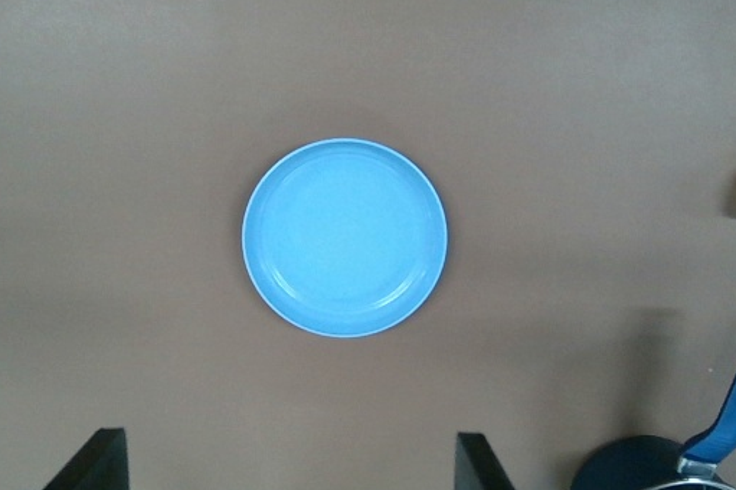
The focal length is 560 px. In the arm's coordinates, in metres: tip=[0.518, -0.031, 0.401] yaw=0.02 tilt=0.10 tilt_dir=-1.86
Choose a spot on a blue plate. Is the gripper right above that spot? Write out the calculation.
Blue plate: pixel (344, 222)
Where the gripper would land: (331, 216)
Error right in the picture ≈ 0.014 m
Error up in the picture ≈ -0.006 m
Picture right, in the arm's axes = (cos(yaw), sin(yaw)) = (cos(0.02), sin(0.02)) = (1.000, 0.020)
Picture up, in the arm's axes = (-sin(yaw), cos(yaw)) = (-0.020, 1.000)
Move = error right × picture right + error up × picture up = 0.014 × (1.000, 0.020) + (-0.006) × (-0.020, 1.000) = (0.014, -0.006) m
Target = tip + move = (0.518, -0.031) + (0.014, -0.006) = (0.532, -0.037) m
Distance to move = √(0.014² + (-0.006)²) = 0.015 m
Lined up (within 0.02 m)? 0.015 < 0.02, so yes
